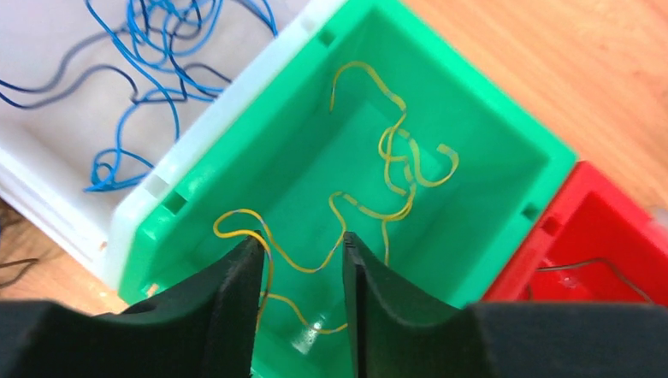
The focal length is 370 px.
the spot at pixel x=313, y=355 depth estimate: 0.207 m
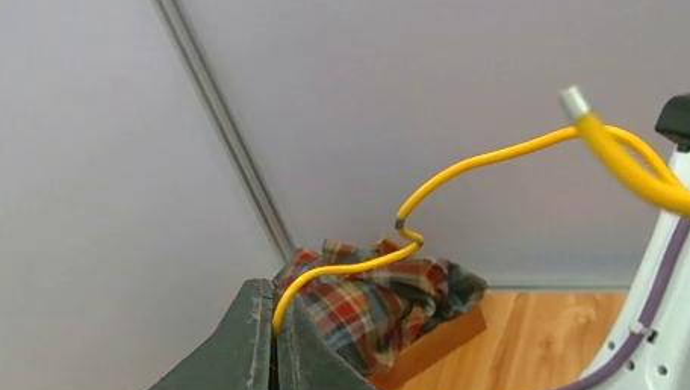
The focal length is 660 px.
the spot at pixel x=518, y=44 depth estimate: 0.856 m
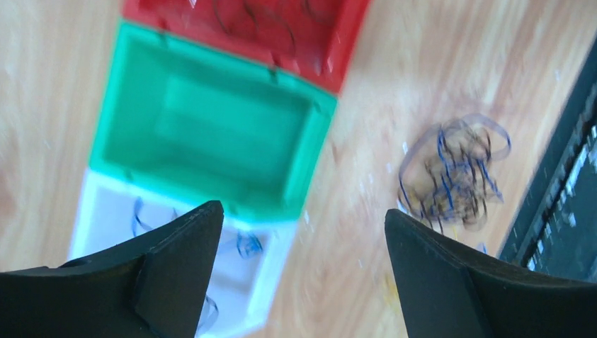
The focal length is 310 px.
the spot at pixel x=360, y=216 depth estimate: 0.327 m
